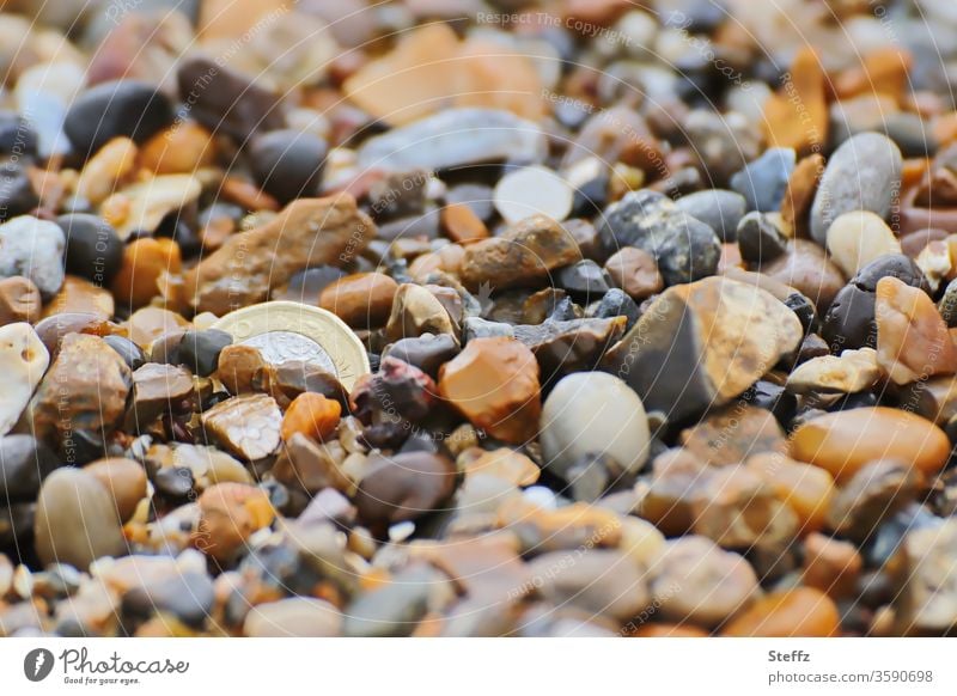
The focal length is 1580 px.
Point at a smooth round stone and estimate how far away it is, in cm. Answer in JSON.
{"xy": [593, 422], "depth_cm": 21.5}
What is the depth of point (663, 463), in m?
0.214
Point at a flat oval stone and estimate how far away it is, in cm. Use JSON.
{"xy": [870, 440], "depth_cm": 21.2}
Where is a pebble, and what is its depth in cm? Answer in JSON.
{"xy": [703, 345], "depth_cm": 22.2}
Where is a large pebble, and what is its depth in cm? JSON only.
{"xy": [857, 181], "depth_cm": 25.3}
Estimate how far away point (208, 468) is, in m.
0.215
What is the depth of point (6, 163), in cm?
25.6
